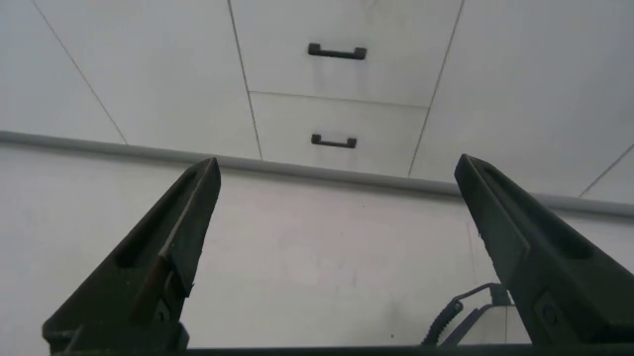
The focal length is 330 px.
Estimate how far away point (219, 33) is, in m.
0.590
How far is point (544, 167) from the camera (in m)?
0.723
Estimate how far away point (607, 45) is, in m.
0.505
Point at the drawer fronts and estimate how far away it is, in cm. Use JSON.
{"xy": [337, 94], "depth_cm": 65.1}
